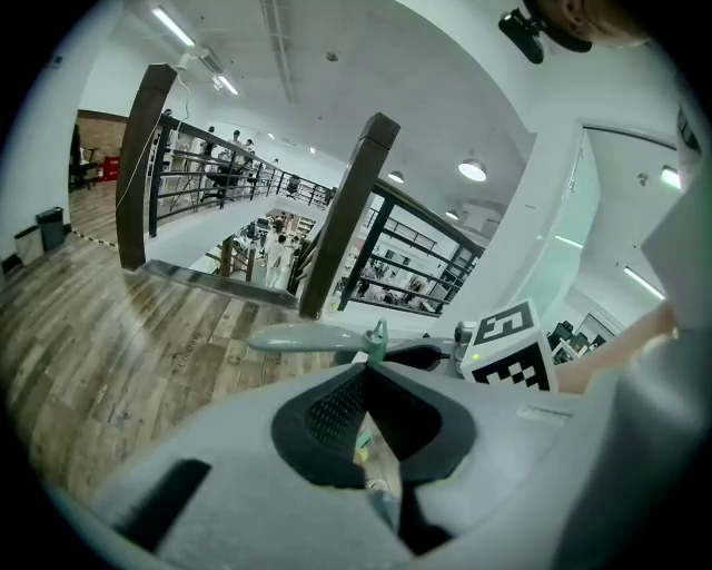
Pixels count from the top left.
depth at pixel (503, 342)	10 centimetres.
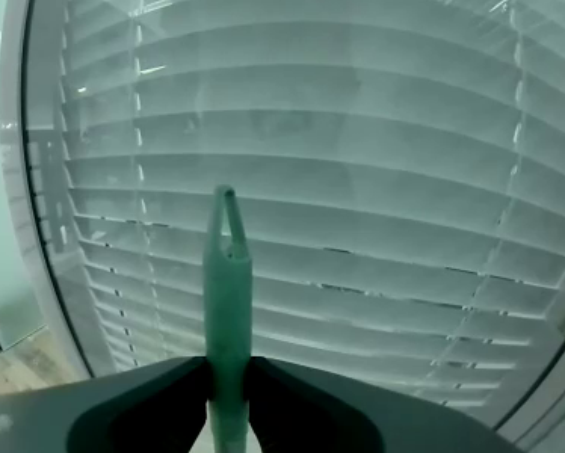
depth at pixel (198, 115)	12 centimetres.
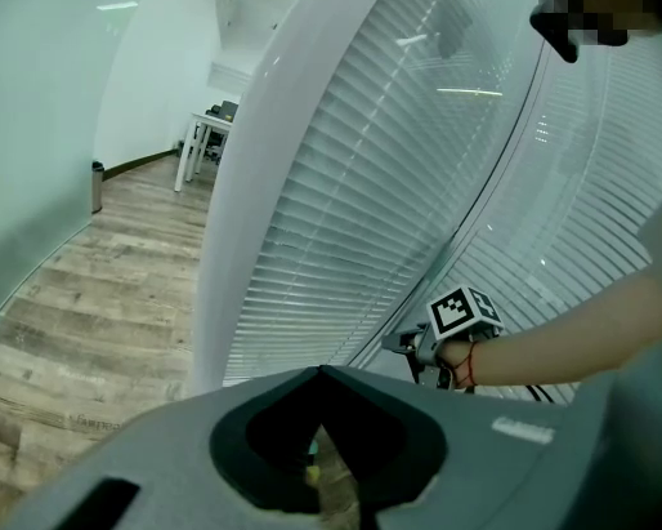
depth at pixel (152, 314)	55 centimetres.
